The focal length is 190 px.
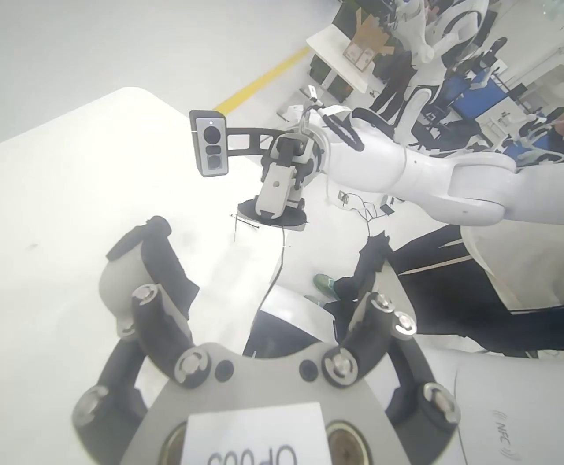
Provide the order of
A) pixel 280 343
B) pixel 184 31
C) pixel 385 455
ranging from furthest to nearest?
pixel 184 31 > pixel 280 343 > pixel 385 455

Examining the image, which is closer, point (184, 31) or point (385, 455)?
point (385, 455)

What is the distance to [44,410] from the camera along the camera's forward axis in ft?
0.876

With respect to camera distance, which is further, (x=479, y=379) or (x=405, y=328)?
(x=479, y=379)

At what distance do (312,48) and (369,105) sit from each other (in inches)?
75.24

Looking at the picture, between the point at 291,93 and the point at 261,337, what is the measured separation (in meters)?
2.508

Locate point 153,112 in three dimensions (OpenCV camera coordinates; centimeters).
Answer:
(-32.5, -32.9, 54.4)

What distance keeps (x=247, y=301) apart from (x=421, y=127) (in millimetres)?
3114

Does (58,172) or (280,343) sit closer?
(58,172)

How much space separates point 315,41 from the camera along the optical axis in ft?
4.935

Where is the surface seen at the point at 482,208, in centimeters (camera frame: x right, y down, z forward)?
(33.4, -3.5, 31.0)

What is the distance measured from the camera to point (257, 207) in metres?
0.147

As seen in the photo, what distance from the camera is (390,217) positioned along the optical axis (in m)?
2.071

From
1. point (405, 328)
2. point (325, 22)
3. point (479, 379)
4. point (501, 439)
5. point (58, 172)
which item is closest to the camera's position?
point (405, 328)

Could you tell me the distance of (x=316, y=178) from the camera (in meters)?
1.826

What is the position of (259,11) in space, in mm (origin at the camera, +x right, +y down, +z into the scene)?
(-165, -3041, 2720)

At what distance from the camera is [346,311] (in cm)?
98.0

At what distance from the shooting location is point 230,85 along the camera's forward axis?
184.8 centimetres

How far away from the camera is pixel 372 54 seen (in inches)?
63.44

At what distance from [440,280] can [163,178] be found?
2.935 ft

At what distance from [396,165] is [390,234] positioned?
1935 mm

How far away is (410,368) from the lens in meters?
0.070

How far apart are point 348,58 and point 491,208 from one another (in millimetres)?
1951
